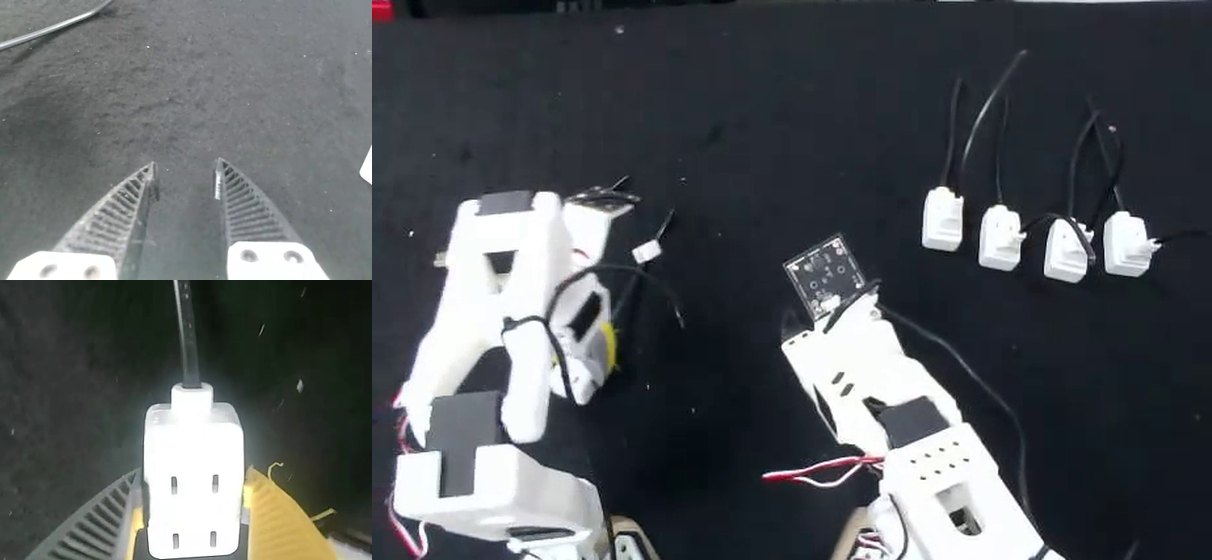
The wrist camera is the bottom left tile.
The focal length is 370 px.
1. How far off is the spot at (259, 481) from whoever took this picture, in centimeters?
The camera sees the spot at (259, 481) at a depth of 12.2 cm.
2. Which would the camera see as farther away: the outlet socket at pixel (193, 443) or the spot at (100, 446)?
Comparing the outlet socket at pixel (193, 443) with the spot at (100, 446), the object at greater depth is the spot at (100, 446).
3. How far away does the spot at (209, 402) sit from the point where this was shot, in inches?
The camera is separated from the spot at (209, 402) by 4.5 in.
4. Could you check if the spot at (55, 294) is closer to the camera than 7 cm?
nope
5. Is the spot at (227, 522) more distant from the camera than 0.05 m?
yep
